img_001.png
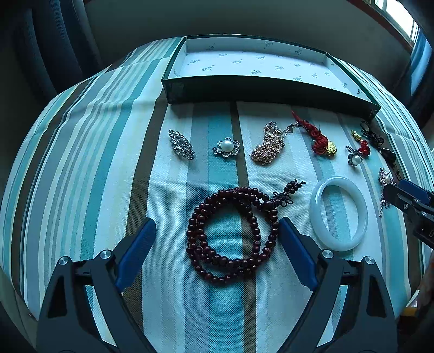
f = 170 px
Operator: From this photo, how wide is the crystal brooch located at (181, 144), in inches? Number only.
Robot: 0.6
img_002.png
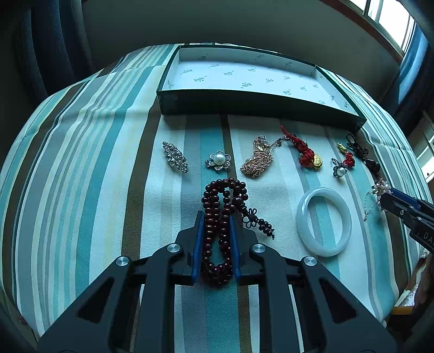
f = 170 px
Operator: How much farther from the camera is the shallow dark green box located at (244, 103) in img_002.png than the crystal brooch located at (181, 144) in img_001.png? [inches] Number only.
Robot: 1.3
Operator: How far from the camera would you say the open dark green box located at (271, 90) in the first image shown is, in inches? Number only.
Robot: 6.5
